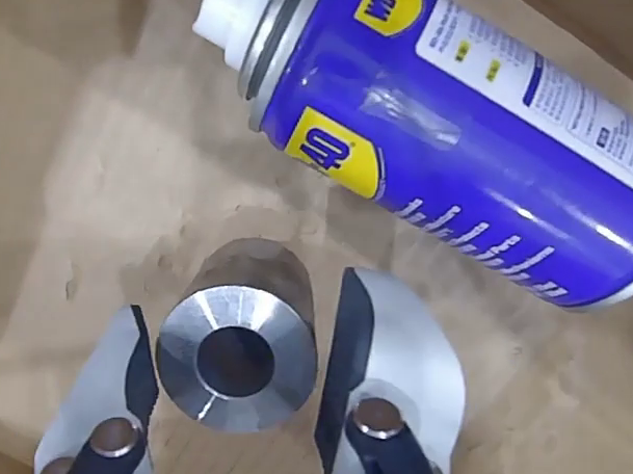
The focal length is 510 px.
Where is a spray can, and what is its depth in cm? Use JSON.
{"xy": [474, 141], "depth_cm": 10.8}
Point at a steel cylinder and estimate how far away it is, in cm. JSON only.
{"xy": [232, 358], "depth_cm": 10.7}
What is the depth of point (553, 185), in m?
0.108
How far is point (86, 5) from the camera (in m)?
0.145
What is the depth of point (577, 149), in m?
0.107
